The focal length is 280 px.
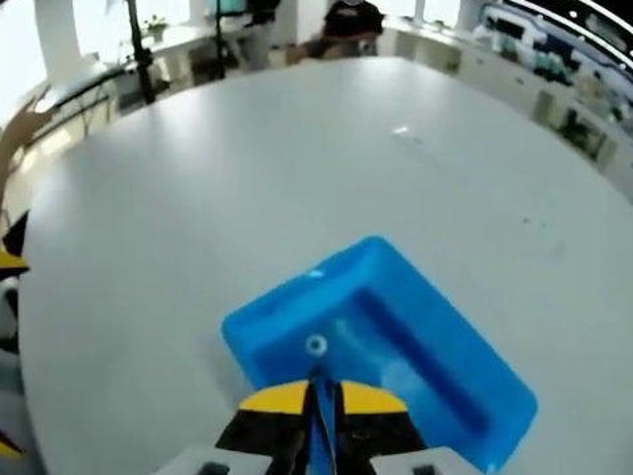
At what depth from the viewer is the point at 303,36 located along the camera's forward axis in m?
2.947

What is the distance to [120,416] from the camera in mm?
139

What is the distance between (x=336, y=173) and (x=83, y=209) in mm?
346

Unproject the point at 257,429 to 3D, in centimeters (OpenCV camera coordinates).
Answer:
(-1.7, 5.4, 6.5)

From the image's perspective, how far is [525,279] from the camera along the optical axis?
235mm

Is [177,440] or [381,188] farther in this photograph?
[381,188]

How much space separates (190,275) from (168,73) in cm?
256.6

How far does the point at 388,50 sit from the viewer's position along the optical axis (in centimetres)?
225.2

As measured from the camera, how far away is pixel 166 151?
364 mm

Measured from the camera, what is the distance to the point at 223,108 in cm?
45.8

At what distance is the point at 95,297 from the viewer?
203mm

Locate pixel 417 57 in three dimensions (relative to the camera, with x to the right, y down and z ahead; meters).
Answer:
(1.013, -1.848, 2.291)

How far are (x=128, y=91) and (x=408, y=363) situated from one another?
2040mm

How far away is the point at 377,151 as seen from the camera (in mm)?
368

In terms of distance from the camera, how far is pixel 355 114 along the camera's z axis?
450 mm

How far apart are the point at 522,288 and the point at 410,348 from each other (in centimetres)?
15.4

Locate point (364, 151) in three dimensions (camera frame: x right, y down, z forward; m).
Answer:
(0.065, -0.119, 0.367)

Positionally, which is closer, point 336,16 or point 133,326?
point 133,326

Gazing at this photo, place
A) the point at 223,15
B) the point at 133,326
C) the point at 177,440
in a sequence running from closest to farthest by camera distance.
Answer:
the point at 177,440 → the point at 133,326 → the point at 223,15

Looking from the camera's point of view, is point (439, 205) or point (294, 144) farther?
point (294, 144)

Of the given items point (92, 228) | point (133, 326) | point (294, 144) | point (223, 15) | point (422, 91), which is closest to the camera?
point (133, 326)

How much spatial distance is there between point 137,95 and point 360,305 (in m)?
1.970

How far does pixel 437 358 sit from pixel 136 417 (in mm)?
224
